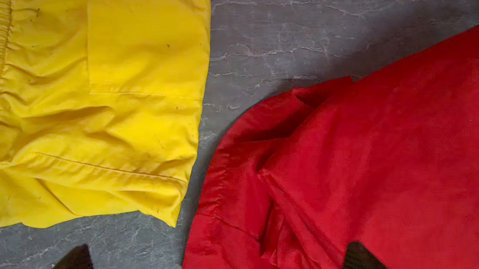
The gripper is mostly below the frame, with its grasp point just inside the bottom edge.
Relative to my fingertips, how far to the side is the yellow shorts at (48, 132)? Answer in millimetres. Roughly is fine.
left: 155 mm
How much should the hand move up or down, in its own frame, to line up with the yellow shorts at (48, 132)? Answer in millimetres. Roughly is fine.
down: 65 mm
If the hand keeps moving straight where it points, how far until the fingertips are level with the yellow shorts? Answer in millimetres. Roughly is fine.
169 mm
